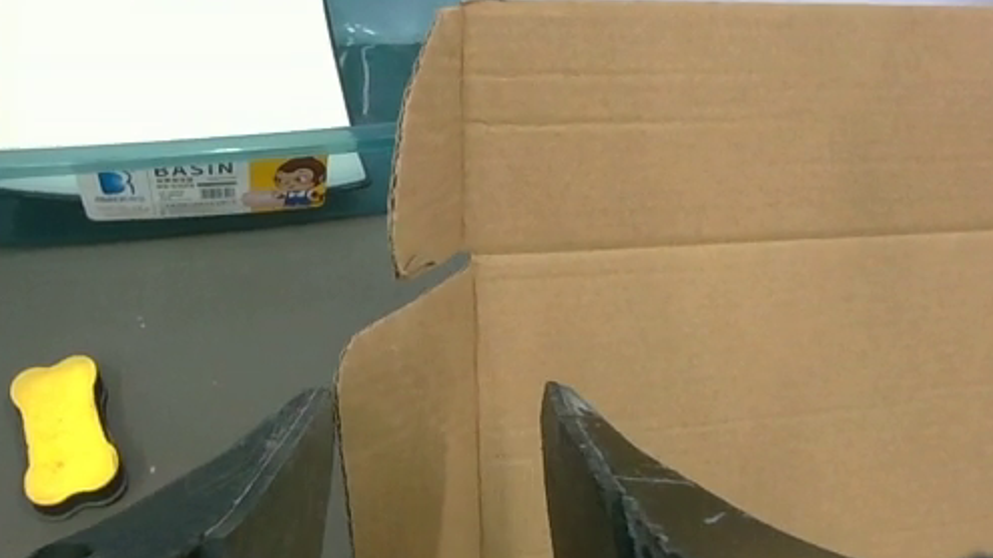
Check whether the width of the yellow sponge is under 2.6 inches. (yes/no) Yes
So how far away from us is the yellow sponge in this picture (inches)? Roughly 13.1 inches
